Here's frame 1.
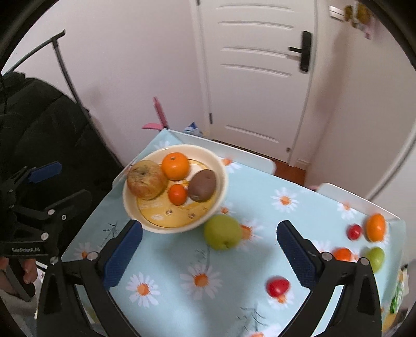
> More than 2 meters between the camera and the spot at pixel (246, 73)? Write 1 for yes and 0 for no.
0
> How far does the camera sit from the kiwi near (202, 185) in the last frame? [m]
0.262 meters
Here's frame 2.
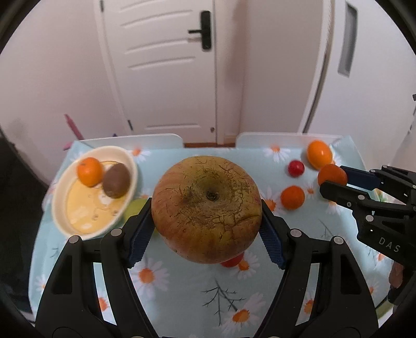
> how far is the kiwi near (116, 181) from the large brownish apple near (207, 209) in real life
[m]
0.203 meters
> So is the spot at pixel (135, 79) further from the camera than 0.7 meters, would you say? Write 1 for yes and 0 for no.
1
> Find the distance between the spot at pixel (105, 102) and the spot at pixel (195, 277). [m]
1.241 meters
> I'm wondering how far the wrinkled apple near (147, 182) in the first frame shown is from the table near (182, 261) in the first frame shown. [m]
0.140 meters
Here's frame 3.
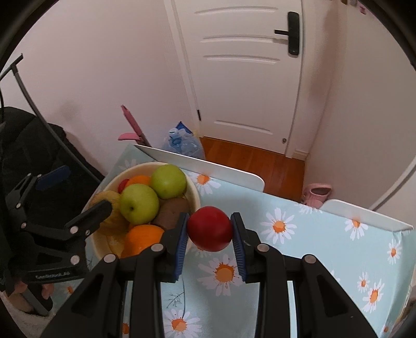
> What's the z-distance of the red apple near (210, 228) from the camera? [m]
0.100 meters
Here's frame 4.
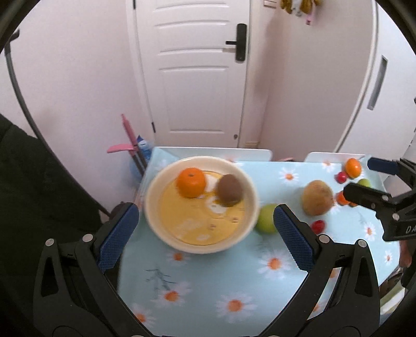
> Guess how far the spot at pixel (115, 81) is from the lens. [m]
0.767 meters
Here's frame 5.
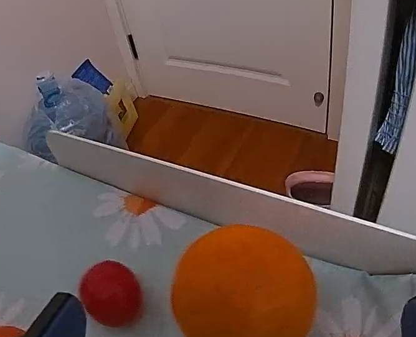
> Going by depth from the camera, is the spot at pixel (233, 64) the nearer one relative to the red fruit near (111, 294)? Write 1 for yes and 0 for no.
0
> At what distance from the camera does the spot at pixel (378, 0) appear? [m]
0.149 meters
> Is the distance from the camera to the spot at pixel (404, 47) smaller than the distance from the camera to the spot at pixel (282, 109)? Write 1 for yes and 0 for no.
1
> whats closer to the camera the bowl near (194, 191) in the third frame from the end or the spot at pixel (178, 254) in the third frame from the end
The spot at pixel (178, 254) in the third frame from the end
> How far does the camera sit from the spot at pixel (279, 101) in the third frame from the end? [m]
0.883 meters
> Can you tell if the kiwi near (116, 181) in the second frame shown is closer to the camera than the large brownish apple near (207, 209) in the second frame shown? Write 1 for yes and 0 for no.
0
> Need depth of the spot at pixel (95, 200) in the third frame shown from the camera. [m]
0.197 meters
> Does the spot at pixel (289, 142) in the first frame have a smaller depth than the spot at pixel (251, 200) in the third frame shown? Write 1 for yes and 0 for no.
0
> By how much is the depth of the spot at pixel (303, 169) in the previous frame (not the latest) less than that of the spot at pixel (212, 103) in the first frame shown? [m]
0.888 meters
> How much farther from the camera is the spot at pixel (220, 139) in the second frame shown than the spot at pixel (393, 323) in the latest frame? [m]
1.258 meters
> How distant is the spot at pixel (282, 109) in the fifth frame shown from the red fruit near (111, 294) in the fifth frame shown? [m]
1.206 meters
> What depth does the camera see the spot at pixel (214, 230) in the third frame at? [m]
0.100 meters
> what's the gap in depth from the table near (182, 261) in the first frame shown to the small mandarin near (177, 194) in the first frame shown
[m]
0.039 meters
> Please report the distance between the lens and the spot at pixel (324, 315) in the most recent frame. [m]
0.163 meters
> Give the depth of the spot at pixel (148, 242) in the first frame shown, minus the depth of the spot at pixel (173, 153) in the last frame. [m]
-1.111 meters
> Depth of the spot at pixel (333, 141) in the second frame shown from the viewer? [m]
0.284 meters
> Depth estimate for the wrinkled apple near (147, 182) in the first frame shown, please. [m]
0.250 meters
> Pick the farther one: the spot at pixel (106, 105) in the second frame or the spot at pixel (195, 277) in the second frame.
The spot at pixel (106, 105) in the second frame
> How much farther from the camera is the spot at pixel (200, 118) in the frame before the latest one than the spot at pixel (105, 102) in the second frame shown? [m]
0.305 meters
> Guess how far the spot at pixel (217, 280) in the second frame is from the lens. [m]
0.155 meters
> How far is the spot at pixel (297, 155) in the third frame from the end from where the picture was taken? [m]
1.155 meters
